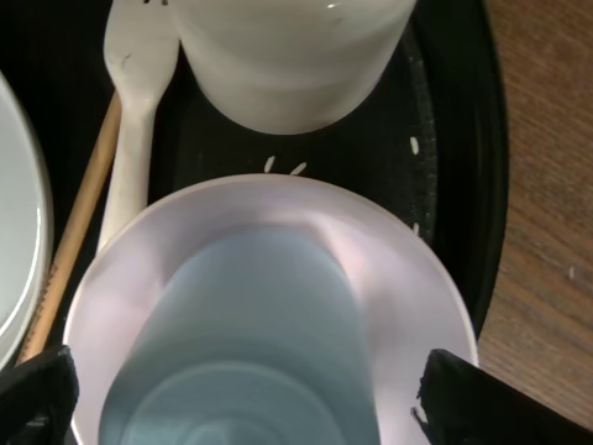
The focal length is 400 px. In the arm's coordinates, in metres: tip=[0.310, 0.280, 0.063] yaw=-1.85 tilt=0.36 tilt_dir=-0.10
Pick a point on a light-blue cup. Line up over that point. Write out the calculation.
Light-blue cup: pixel (245, 375)
Spot straight below the gripper: (247, 368)
Gap right in the image ≈ 0.000 m
Gap up in the image ≈ 0.006 m
Image right, in the arm's axes = (cos(yaw), sin(yaw)) = (cos(-1.85), sin(-1.85)) = (-0.276, -0.961)
Image up, in the arm's axes = (-sin(yaw), cos(yaw)) = (0.961, -0.276)
Move = gap right * image right + gap up * image up = 0.000 * (-0.276, -0.961) + 0.006 * (0.961, -0.276) = (0.006, -0.002) m
Target = tip + move = (0.310, 0.280) + (0.006, -0.002) = (0.316, 0.278) m
Length of the move = sqrt(0.006^2 + (-0.002)^2) = 0.006 m
Lined up to begin with (within 0.02 m)? 0.006 < 0.02, so yes
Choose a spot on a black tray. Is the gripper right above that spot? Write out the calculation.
Black tray: pixel (440, 187)
Spot straight below the gripper: (247, 368)
Gap right in the image ≈ 0.067 m
Gap up in the image ≈ 0.044 m
Image right, in the arm's axes = (cos(yaw), sin(yaw)) = (cos(-1.85), sin(-1.85)) = (-0.276, -0.961)
Image up, in the arm's axes = (-sin(yaw), cos(yaw)) = (0.961, -0.276)
Move = gap right * image right + gap up * image up = 0.067 * (-0.276, -0.961) + 0.044 * (0.961, -0.276) = (0.024, -0.077) m
Target = tip + move = (0.310, 0.280) + (0.024, -0.077) = (0.334, 0.203) m
Length of the move = sqrt(0.024^2 + (-0.077)^2) = 0.081 m
Lined up (within 0.02 m)? 0.081 >= 0.02, so no
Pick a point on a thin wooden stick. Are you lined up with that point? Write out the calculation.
Thin wooden stick: pixel (101, 156)
Spot straight below the gripper: (247, 368)
Gap right in the image ≈ -0.063 m
Gap up in the image ≈ 0.055 m
Image right, in the arm's axes = (cos(yaw), sin(yaw)) = (cos(-1.85), sin(-1.85)) = (-0.276, -0.961)
Image up, in the arm's axes = (-sin(yaw), cos(yaw)) = (0.961, -0.276)
Move = gap right * image right + gap up * image up = -0.063 * (-0.276, -0.961) + 0.055 * (0.961, -0.276) = (0.070, 0.045) m
Target = tip + move = (0.310, 0.280) + (0.070, 0.045) = (0.380, 0.325) m
Length of the move = sqrt(0.070^2 + 0.045^2) = 0.083 m
Lined up (within 0.02 m)? 0.083 >= 0.02, so no
